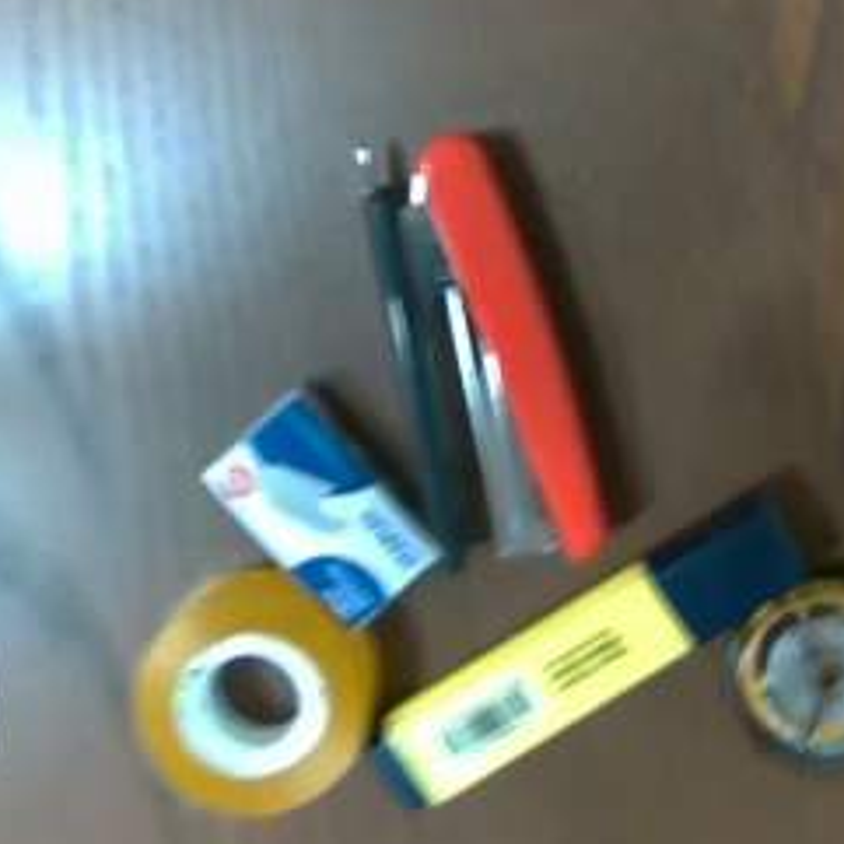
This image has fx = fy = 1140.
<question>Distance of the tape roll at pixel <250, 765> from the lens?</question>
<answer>About 27.3 cm.</answer>
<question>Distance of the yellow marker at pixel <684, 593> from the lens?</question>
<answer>About 26.9 cm.</answer>
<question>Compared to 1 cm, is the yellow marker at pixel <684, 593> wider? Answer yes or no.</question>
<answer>Yes.</answer>
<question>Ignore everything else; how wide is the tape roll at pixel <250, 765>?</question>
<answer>About 5.5 cm.</answer>
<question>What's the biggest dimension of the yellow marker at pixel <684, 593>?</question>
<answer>About 11.3 cm.</answer>
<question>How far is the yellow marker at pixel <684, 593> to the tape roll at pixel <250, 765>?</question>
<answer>About 11.2 cm.</answer>
